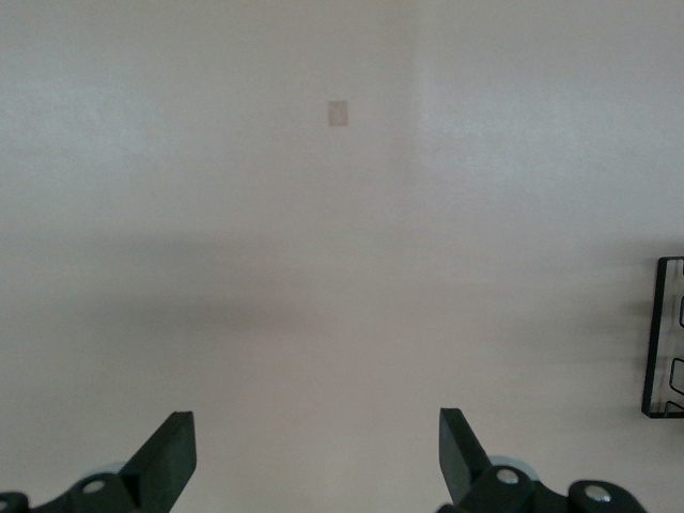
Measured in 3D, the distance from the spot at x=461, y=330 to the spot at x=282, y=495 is 35 cm.
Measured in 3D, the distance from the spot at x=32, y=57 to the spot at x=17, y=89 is 4 cm.
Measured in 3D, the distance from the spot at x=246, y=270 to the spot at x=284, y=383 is 16 cm.
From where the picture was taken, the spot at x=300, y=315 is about 55 cm away.
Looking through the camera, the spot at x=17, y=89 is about 49 cm away.
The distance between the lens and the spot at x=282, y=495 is 60 cm.
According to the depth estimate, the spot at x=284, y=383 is 57 cm from the camera.
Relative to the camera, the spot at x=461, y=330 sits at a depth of 55 cm.
